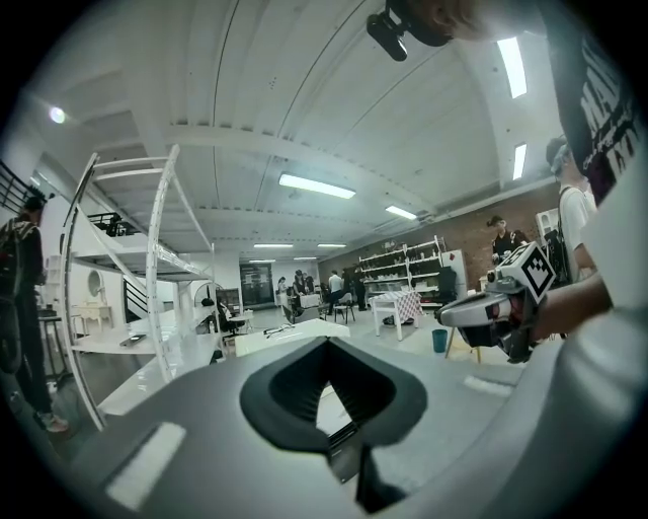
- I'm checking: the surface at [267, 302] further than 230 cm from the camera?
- yes
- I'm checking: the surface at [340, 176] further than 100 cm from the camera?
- yes
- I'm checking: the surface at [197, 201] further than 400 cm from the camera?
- no
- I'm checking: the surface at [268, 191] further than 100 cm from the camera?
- yes
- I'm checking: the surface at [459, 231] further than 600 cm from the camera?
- no
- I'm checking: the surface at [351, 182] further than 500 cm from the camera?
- no
